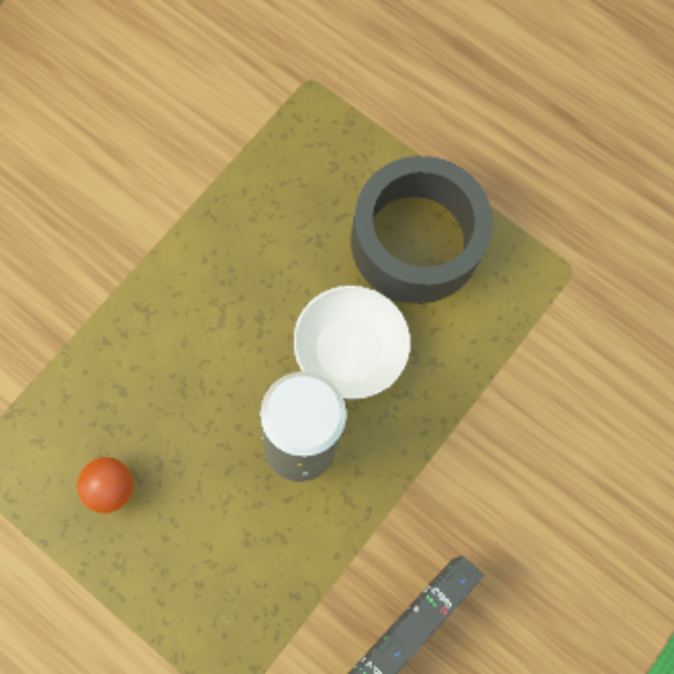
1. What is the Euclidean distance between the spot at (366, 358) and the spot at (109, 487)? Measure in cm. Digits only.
21.4
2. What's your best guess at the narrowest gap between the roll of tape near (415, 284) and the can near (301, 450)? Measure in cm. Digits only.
10.9
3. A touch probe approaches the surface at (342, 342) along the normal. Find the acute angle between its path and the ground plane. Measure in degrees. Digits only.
90
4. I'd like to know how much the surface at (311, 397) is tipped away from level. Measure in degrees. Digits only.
0
